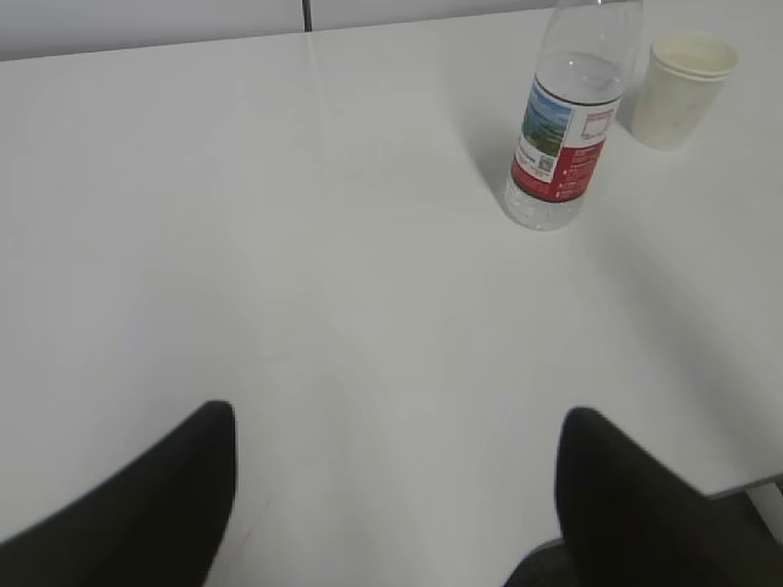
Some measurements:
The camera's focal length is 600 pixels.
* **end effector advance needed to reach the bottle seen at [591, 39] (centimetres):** 29.9
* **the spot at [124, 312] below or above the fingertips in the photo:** above
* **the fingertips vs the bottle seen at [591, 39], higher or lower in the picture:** lower
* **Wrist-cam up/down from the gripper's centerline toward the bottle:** up
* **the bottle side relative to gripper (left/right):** right
